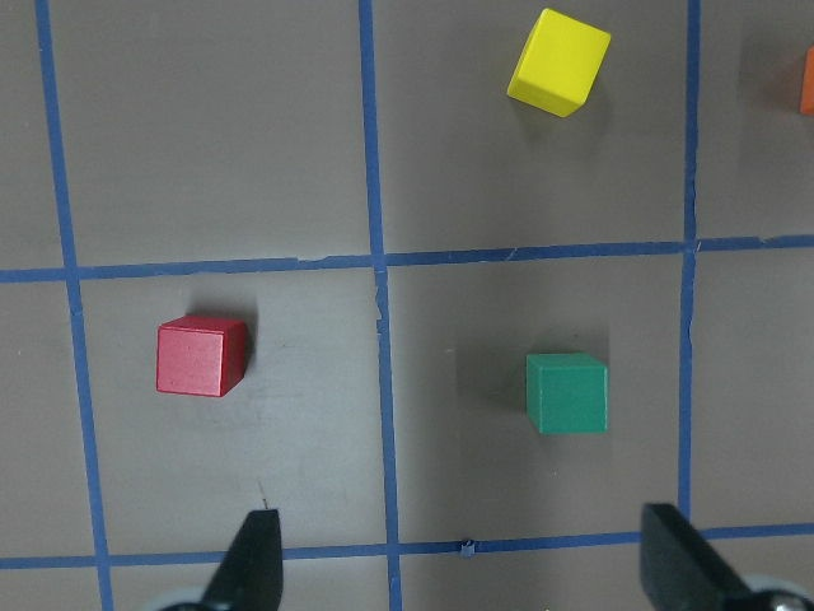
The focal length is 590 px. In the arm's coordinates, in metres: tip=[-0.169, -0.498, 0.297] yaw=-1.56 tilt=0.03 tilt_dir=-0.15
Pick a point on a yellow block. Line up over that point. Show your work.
Yellow block: at (564, 51)
Spot straight below the gripper: (427, 346)
Gap right in the image ≈ 0.093 m
Gap up in the image ≈ 0.206 m
Image right, in the arm's axes = (cos(yaw), sin(yaw)) = (cos(-1.56), sin(-1.56)) = (0.011, -1.000)
Image up, in the arm's axes = (-sin(yaw), cos(yaw)) = (1.000, 0.011)
Move = gap right × image right + gap up × image up = 0.093 × (0.011, -1.000) + 0.206 × (1.000, 0.011) = (0.207, -0.091) m
New position = tip + move = (-0.169, -0.498) + (0.207, -0.091) = (0.038, -0.589) m
Distance to move = √(0.207² + (-0.091)²) = 0.226 m
Lined up to begin with (within 0.02 m)? 0.226 ≥ 0.02, so no
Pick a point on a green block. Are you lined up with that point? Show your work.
Green block: at (566, 385)
Spot straight below the gripper: (427, 346)
Gap right in the image ≈ 0.098 m
Gap up in the image ≈ -0.023 m
Image right, in the arm's axes = (cos(yaw), sin(yaw)) = (cos(-1.56), sin(-1.56)) = (0.011, -1.000)
Image up, in the arm's axes = (-sin(yaw), cos(yaw)) = (1.000, 0.011)
Move = gap right × image right + gap up × image up = 0.098 × (0.011, -1.000) + (-0.023) × (1.000, 0.011) = (-0.022, -0.098) m
New position = tip + move = (-0.169, -0.498) + (-0.022, -0.098) = (-0.191, -0.596) m
Distance to move = √((-0.022)² + (-0.098)²) = 0.100 m
Lined up (within 0.02 m)? 0.100 ≥ 0.02, so no
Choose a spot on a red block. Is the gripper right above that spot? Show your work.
Red block: at (201, 350)
Spot straight below the gripper: (427, 346)
Gap right in the image ≈ -0.161 m
Gap up in the image ≈ 0.008 m
Image right, in the arm's axes = (cos(yaw), sin(yaw)) = (cos(-1.56), sin(-1.56)) = (0.011, -1.000)
Image up, in the arm's axes = (-sin(yaw), cos(yaw)) = (1.000, 0.011)
Move = gap right × image right + gap up × image up = -0.161 × (0.011, -1.000) + 0.008 × (1.000, 0.011) = (0.006, 0.161) m
New position = tip + move = (-0.169, -0.498) + (0.006, 0.161) = (-0.163, -0.337) m
Distance to move = √(0.006² + 0.161²) = 0.161 m
Lined up (within 0.02 m)? 0.161 ≥ 0.02, so no
